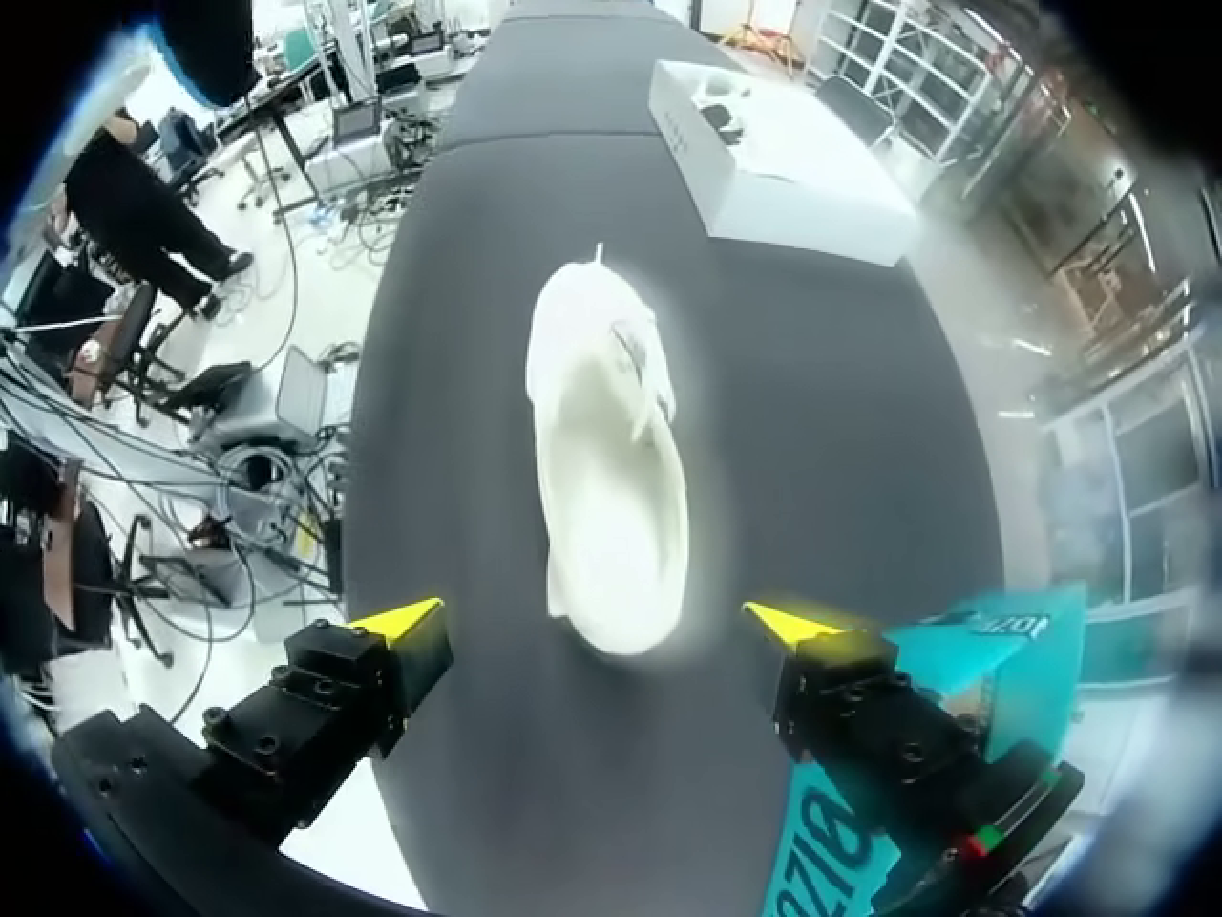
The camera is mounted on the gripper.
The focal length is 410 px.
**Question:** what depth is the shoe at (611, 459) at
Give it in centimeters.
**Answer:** 22.2 cm

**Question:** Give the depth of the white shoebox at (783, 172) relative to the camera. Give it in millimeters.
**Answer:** 293 mm

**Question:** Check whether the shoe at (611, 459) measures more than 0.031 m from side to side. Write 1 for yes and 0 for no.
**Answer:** 1

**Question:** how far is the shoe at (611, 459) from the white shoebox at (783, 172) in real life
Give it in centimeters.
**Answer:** 34.6 cm

